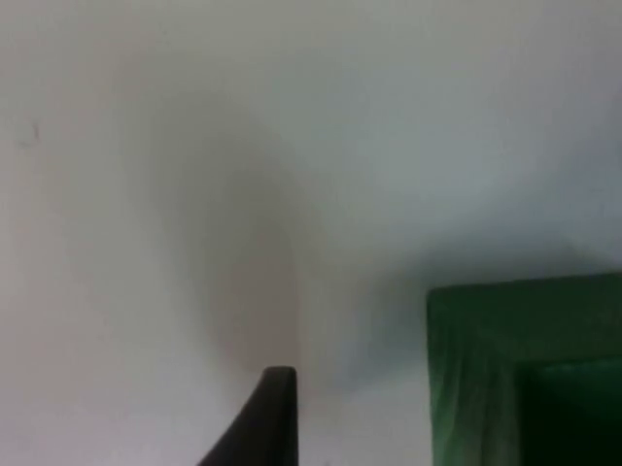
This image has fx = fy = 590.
Find the distance between point (x=159, y=63) and the camera.
A) 13 centimetres B) 19 centimetres C) 9 centimetres D) 27 centimetres
A
What's the distance to point (x=299, y=212) from the camera position?
A) 20 centimetres B) 13 centimetres C) 8 centimetres D) 32 centimetres
B
the depth at point (x=130, y=30)?
A) 13 centimetres B) 6 centimetres
A
distance camera point (x=117, y=29)
A) 13 centimetres B) 26 centimetres
A
the depth at point (x=206, y=359)?
A) 13 centimetres B) 22 centimetres C) 37 centimetres
A
Does the gap between the lens and point (x=205, y=411) exceed 5.9 centimetres?
A) No B) Yes
B
Tell me the distance from the viewpoint to point (x=148, y=43).
A) 8 centimetres B) 13 centimetres
B
